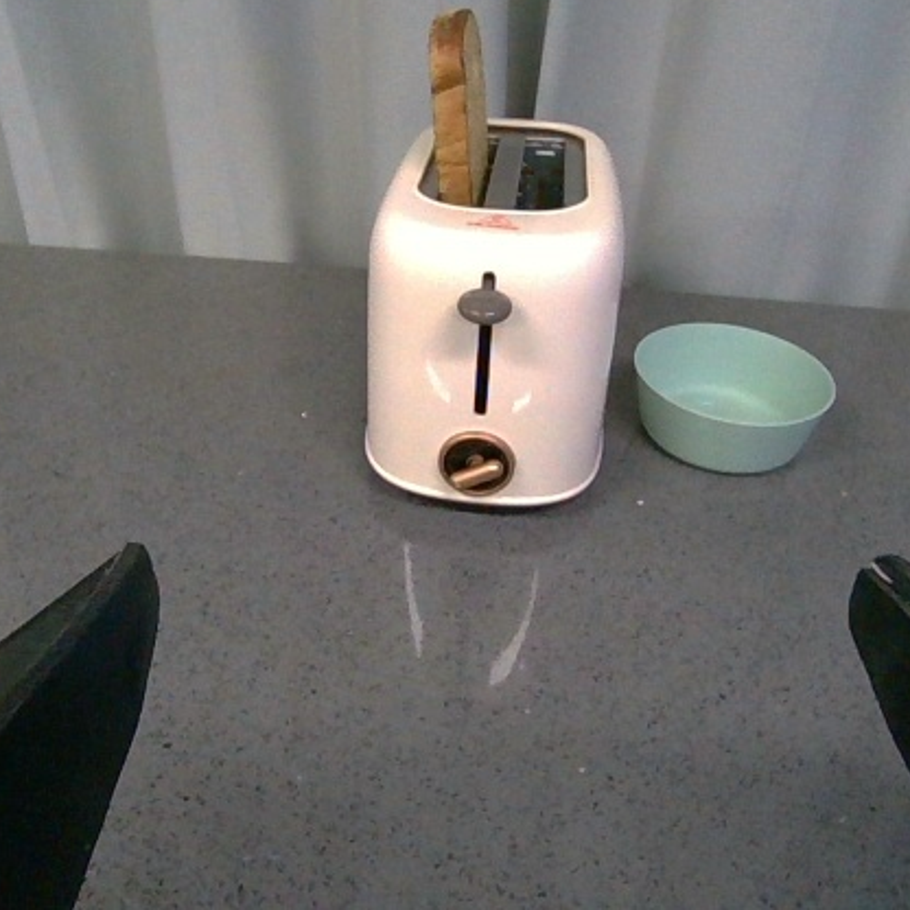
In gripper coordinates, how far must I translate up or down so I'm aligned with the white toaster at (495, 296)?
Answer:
3.4 in down
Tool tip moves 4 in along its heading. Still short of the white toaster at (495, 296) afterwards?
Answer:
yes
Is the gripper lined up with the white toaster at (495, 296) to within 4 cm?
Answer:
no
